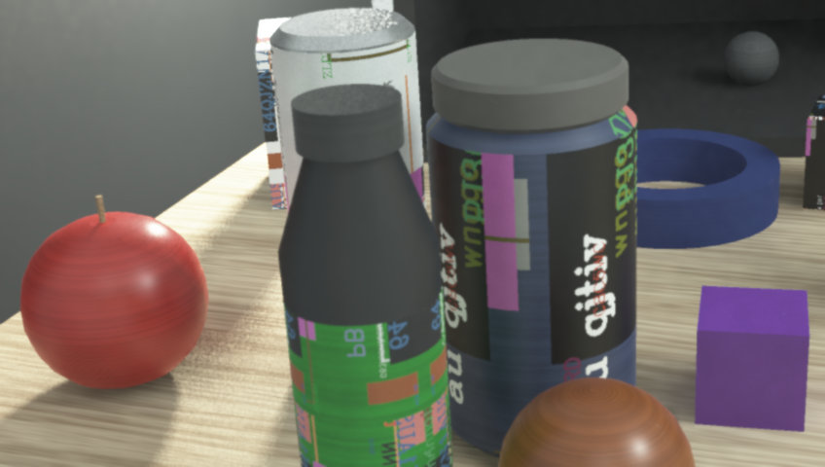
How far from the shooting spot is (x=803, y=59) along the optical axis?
2.759 feet

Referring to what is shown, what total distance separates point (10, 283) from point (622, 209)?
62.6 centimetres

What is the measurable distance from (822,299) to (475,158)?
21.4cm

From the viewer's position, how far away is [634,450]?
0.349 m

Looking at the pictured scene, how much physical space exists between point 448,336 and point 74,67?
0.625 metres

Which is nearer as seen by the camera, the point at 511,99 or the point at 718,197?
the point at 511,99

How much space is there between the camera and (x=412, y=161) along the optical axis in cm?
47.5

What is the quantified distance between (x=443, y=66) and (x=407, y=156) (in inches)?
2.60

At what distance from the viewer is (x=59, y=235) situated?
1.593ft

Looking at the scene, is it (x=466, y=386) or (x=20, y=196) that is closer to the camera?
(x=466, y=386)

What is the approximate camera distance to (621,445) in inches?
13.73

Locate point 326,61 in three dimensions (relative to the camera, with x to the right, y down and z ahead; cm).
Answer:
(-3.0, -5.9, 44.8)

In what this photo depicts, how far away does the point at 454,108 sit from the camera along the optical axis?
39.7 cm

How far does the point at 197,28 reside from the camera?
44.72 inches

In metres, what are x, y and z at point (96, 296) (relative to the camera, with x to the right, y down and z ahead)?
(-0.114, 0.023, 0.466)

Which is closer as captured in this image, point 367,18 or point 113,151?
point 367,18

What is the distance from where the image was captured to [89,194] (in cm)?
100.4
